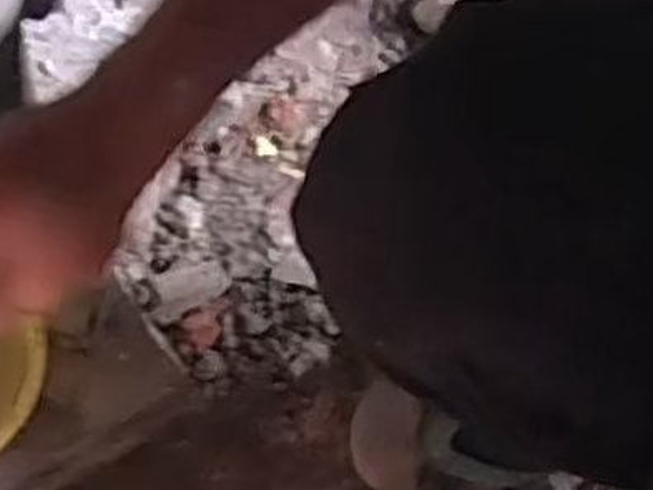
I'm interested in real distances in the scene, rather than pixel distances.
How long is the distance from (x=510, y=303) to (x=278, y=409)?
412 mm

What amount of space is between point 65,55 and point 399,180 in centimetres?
45.7

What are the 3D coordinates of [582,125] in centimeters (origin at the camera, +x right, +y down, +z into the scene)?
(7.7, -3.6, 34.3)

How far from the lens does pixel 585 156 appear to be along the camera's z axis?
343 mm

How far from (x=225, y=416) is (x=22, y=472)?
0.148 metres

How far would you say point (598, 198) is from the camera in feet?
1.128

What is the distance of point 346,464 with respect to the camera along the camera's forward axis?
0.721m

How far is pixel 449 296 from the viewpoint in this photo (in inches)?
13.87

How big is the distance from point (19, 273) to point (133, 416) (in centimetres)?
29.8

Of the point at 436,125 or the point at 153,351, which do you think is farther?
the point at 153,351

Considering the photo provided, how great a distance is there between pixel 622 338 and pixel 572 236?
35 millimetres

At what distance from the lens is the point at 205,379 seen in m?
0.748

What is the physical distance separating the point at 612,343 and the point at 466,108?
86 millimetres

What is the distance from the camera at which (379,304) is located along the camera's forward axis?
35.4cm

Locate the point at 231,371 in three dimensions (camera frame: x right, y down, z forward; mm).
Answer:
(-67, 89, 755)

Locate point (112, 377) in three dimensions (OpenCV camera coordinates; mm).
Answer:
(-136, 84, 669)

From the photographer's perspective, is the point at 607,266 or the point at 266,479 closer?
the point at 607,266

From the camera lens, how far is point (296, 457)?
72.3 centimetres

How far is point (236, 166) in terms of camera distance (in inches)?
32.14

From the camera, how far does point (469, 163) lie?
347mm
